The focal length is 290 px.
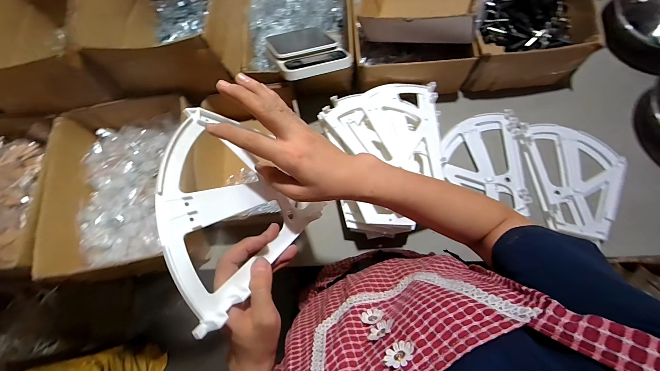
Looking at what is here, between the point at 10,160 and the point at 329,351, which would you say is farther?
the point at 10,160

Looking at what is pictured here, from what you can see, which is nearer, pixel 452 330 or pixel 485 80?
pixel 452 330

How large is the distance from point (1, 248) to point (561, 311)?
93.5 centimetres

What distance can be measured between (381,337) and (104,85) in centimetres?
68.2

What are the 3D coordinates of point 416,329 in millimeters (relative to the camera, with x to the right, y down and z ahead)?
(80, 133, 263)

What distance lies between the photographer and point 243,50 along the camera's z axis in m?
0.625

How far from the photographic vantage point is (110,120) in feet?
2.148

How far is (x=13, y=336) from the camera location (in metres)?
1.066

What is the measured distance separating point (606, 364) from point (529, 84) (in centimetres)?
87.4

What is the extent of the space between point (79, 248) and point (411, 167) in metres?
0.684

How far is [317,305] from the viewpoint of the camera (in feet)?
1.375

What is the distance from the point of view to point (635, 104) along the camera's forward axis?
0.676 m

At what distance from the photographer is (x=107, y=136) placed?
66.1 cm

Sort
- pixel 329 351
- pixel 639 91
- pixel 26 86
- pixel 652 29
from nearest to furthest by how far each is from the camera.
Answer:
1. pixel 329 351
2. pixel 26 86
3. pixel 639 91
4. pixel 652 29

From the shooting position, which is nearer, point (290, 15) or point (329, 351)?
point (329, 351)

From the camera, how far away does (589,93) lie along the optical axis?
2.701 ft

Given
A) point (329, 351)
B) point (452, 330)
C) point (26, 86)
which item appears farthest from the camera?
point (26, 86)

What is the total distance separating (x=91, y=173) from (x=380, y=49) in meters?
0.736

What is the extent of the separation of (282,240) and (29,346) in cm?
136.0

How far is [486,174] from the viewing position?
0.647m

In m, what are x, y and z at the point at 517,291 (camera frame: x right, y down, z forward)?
(0.173, 0.098, 0.263)

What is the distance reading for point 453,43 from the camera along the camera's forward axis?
2.096 ft

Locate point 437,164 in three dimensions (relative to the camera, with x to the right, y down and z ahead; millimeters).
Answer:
(210, -42, 559)
